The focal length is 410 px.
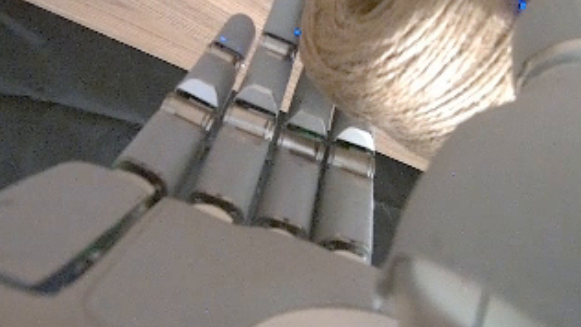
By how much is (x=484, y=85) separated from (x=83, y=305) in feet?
0.31

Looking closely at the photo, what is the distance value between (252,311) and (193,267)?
0.49 inches

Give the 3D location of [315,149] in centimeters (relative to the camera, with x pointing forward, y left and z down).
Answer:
(12.4, -0.8, -0.4)

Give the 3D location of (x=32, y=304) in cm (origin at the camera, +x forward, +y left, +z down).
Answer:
(5.6, 3.4, 1.7)

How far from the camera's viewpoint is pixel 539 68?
7.3 centimetres

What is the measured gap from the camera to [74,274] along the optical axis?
64 mm

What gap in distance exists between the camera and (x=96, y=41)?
46.7cm

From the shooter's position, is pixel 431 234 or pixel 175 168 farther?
pixel 175 168

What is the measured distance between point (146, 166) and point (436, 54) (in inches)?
2.92

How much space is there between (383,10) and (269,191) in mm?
53

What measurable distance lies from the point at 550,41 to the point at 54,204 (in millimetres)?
94

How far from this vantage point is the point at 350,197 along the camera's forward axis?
117 mm

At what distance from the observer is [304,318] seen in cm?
6.2

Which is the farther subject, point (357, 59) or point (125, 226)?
point (357, 59)

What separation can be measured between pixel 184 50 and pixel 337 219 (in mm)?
401

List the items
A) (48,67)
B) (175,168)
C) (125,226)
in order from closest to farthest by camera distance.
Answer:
1. (125,226)
2. (175,168)
3. (48,67)

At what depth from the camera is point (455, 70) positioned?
9.8 cm

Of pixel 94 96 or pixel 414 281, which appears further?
pixel 94 96

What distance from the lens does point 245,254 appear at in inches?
2.87

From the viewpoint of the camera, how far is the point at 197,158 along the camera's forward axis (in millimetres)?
112

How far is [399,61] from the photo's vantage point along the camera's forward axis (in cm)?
10.0

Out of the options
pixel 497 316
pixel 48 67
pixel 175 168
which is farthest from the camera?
pixel 48 67

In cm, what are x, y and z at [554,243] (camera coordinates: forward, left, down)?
(4.7, -3.1, 0.8)
